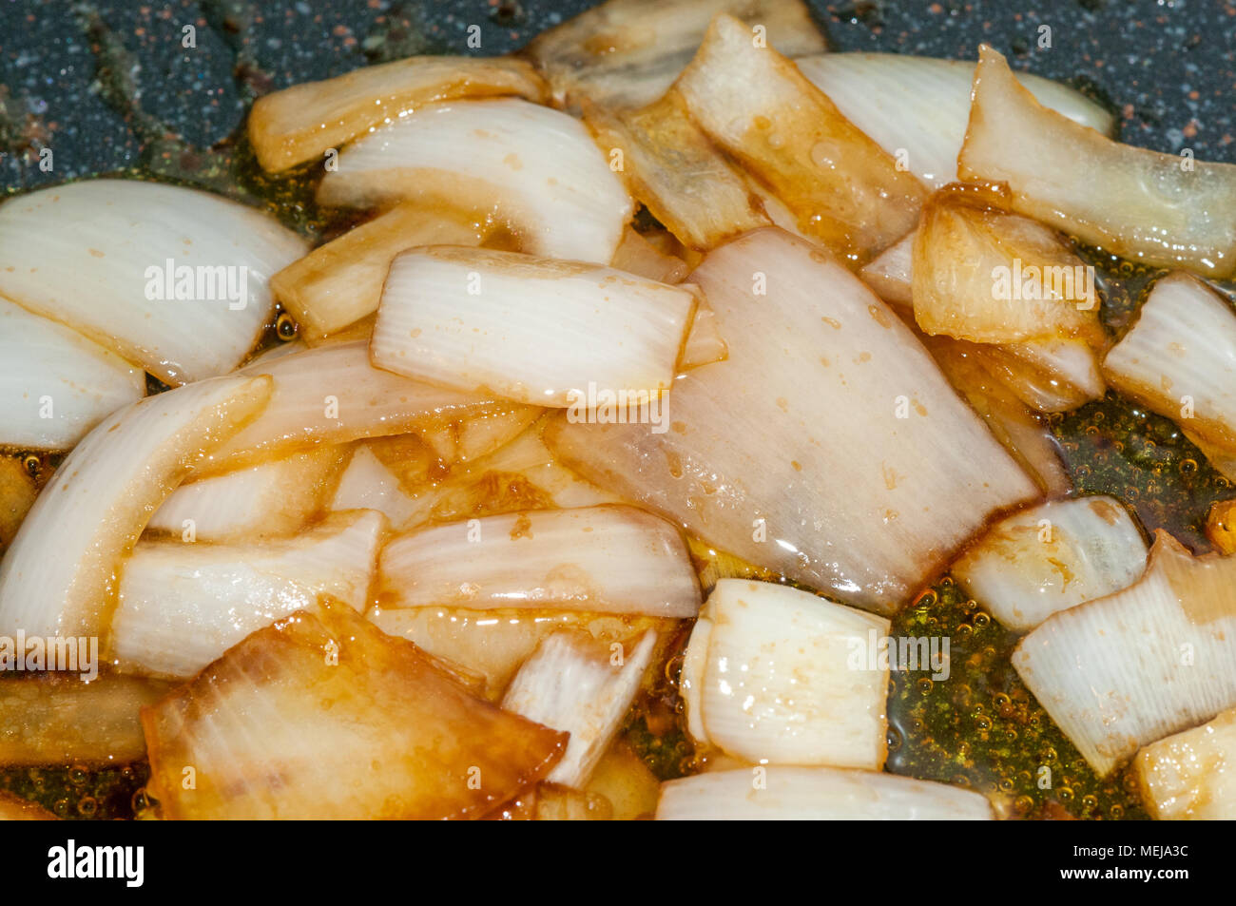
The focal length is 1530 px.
(1) camera to the curved onion segment at (808, 433) distance pls
Solution: The depth is 137 millimeters.
(2) To pick up the curved onion segment at (808, 433), how wide is it across?
Solution: Approximately 26 millimeters.
(3) Give the true size of the curved onion segment at (808, 433) along its longest axis.
Solution: close to 43 millimeters
